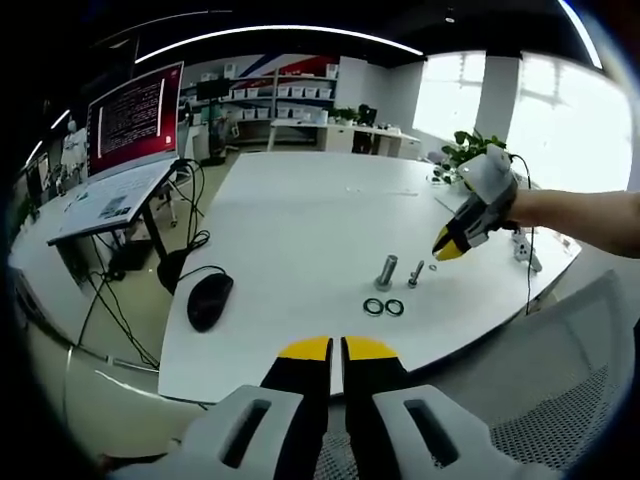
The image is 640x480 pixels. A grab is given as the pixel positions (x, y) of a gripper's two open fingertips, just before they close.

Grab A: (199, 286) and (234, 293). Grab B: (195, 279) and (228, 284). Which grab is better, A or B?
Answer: A

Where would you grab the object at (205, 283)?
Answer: [[184, 309], [224, 322]]

